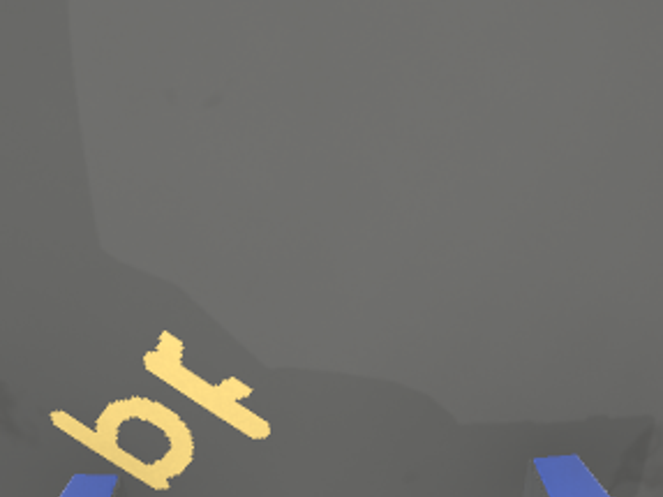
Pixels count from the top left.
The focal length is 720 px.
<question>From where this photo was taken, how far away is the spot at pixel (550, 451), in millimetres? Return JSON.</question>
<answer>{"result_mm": 132}</answer>
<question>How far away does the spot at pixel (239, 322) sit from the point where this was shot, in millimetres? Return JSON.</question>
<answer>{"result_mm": 121}</answer>
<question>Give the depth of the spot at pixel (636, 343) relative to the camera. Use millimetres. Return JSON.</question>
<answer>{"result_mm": 125}</answer>
